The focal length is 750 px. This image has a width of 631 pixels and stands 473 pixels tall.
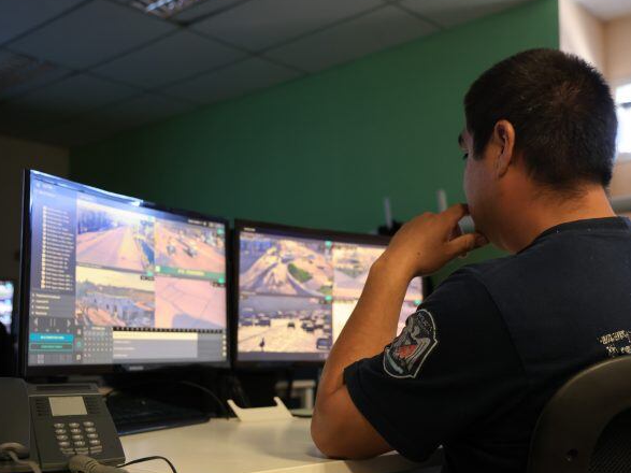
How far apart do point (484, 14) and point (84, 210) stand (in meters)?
2.77

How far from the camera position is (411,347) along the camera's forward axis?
931mm

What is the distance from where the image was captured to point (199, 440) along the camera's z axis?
1.31 metres

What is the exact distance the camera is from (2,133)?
5846 mm

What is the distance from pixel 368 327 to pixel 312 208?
3272mm

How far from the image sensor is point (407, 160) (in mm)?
3898

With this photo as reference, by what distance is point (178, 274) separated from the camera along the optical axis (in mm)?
1607

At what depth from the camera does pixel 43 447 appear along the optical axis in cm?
97

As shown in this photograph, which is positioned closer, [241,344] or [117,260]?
[117,260]

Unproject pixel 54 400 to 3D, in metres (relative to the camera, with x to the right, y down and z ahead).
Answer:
(-0.37, 0.23, 1.07)

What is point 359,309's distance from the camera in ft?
3.82

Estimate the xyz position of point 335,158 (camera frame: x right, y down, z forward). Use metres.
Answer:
(0.12, -0.45, 4.29)

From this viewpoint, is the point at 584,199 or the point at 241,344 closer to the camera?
the point at 584,199

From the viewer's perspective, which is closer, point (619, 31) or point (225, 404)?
point (225, 404)

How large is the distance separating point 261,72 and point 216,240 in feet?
9.51

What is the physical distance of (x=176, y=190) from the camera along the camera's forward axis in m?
5.32

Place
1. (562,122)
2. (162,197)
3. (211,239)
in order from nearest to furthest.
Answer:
1. (562,122)
2. (211,239)
3. (162,197)

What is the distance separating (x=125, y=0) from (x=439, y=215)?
2.71 m

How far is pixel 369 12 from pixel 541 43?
32.6 inches

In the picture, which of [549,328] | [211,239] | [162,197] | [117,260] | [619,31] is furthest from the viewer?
[162,197]

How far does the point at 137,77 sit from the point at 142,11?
0.94 m

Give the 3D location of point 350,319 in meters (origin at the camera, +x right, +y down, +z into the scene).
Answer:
(0.05, 0.13, 1.16)

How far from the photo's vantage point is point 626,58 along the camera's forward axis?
3.49 m
